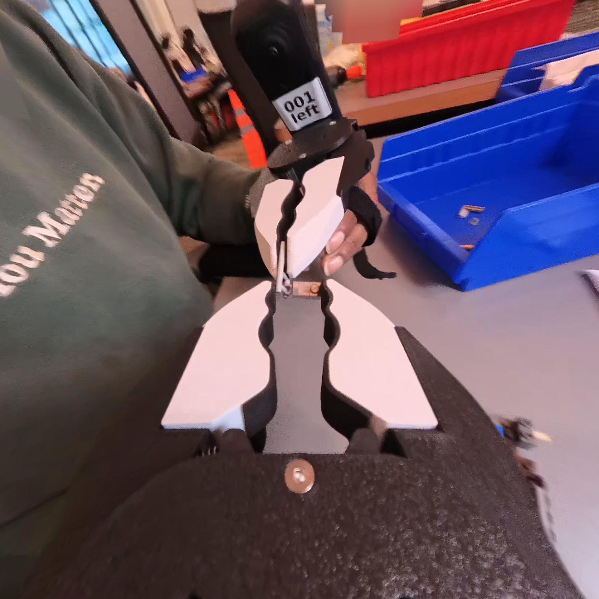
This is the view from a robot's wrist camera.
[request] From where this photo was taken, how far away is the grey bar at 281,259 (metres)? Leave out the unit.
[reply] 0.142
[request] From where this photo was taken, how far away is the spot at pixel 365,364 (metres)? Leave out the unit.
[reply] 0.079
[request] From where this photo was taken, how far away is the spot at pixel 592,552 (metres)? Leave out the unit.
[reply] 0.136
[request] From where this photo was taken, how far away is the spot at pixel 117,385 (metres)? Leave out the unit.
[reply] 0.188
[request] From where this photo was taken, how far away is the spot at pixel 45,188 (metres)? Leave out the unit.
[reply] 0.174
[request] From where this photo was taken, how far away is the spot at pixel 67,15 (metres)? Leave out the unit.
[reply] 3.389
